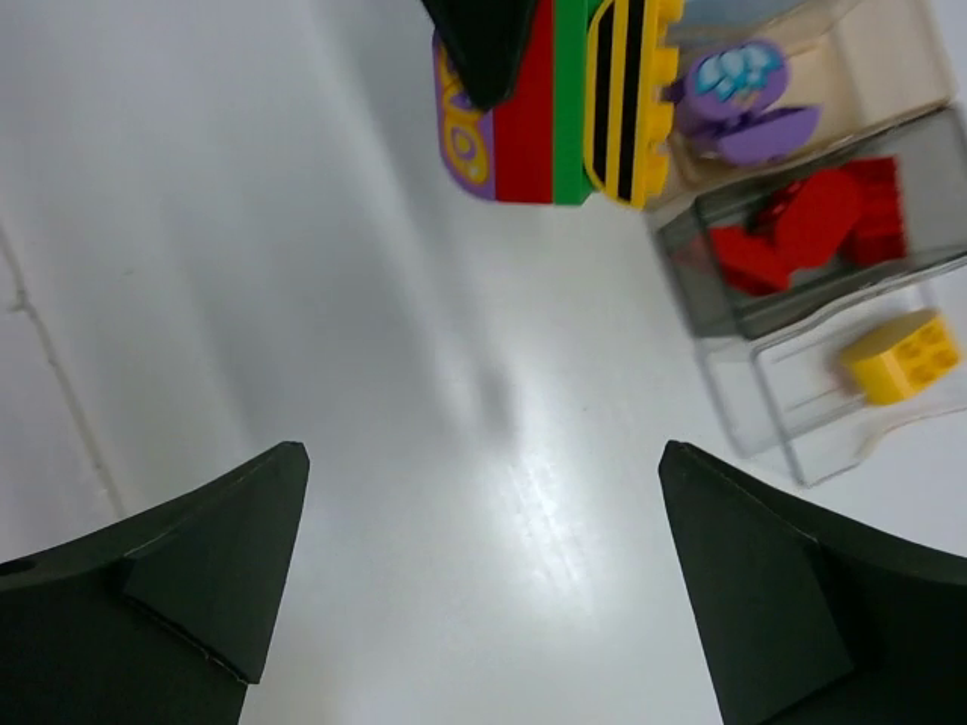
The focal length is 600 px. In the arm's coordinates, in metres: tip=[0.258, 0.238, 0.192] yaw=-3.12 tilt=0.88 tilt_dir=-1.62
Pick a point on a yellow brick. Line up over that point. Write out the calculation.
Yellow brick: pixel (911, 351)
Going straight down, the gripper lands at: (458, 414)
Offset right in the picture ≈ 0.258 m
Offset up in the picture ≈ 0.034 m
Picture right, in the arm's axes = (cos(yaw), sin(yaw)) = (cos(-3.12), sin(-3.12)) = (-1.000, -0.022)
Picture up, in the arm's axes = (-sin(yaw), cos(yaw)) = (0.022, -1.000)
Move = offset right · picture right + offset up · picture up = 0.258 · (-1.000, -0.022) + 0.034 · (0.022, -1.000) = (-0.257, -0.040) m
New position = tip + move = (0.258, 0.238) + (-0.257, -0.040) = (0.001, 0.198) m
Length of the move = √((-0.257)² + (-0.040)²) = 0.260 m
Lined up already (within 0.02 m)? 0.260 ≥ 0.02, so no
